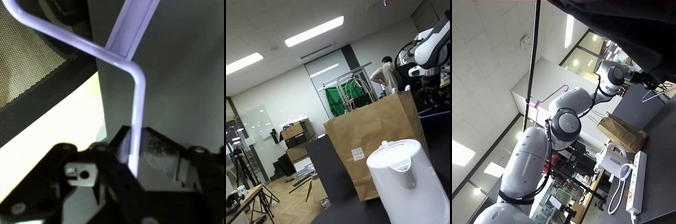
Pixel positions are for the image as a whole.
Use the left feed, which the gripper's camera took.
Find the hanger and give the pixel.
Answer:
(139, 93)

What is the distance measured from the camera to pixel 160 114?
0.926 feet

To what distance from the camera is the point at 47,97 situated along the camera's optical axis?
12.39 inches

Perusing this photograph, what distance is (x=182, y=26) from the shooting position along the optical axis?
240 millimetres

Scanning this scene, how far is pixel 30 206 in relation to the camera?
81 mm

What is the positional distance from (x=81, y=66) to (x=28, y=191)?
0.961ft

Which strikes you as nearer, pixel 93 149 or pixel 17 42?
pixel 93 149

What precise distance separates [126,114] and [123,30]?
0.156m

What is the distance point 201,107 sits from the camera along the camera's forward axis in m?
0.264

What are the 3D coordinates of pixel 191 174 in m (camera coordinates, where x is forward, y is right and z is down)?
(0.099, 0.033, 0.027)

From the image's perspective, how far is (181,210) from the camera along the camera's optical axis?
87 mm

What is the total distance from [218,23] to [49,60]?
0.806 ft

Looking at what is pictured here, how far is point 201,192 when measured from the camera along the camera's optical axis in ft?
0.290

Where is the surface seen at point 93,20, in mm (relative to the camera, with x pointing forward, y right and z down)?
(264, -22, -106)

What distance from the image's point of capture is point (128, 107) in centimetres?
29.1

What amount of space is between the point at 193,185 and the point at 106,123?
0.222 meters

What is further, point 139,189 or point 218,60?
point 218,60

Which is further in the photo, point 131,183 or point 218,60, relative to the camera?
point 218,60
